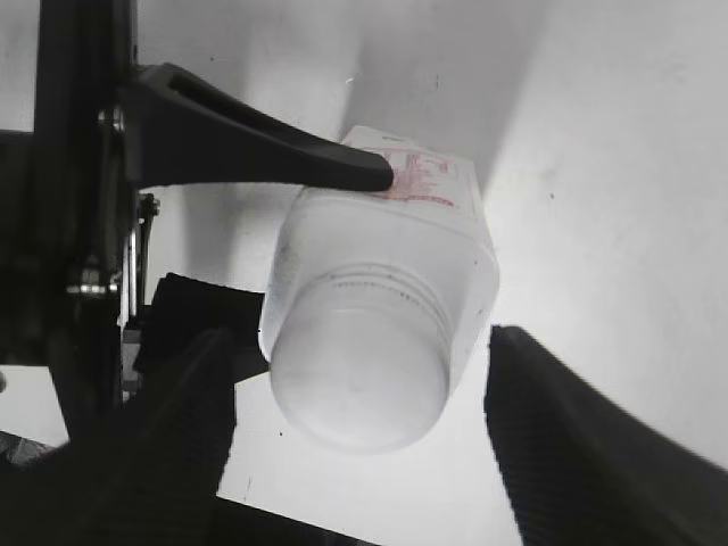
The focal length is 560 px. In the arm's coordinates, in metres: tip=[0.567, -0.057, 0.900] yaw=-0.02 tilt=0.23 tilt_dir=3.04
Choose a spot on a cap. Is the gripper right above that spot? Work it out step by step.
Cap: pixel (358, 388)
Where the gripper would land: (361, 369)
Offset right in the picture ≈ 0.000 m
Offset up in the picture ≈ -0.003 m
Picture right, in the arm's axes = (cos(yaw), sin(yaw)) = (cos(-0.02), sin(-0.02)) = (1.000, -0.020)
Picture up, in the arm's axes = (-sin(yaw), cos(yaw)) = (0.020, 1.000)
Move = offset right × picture right + offset up × picture up = 0.000 × (1.000, -0.020) + (-0.003) × (0.020, 1.000) = (0.000, -0.003) m
New position = tip + move = (0.567, -0.057) + (0.000, -0.003) = (0.567, -0.060) m
Distance to move = √(0.000² + (-0.003)²) = 0.003 m
Lined up (within 0.02 m)? 0.003 < 0.02, so yes
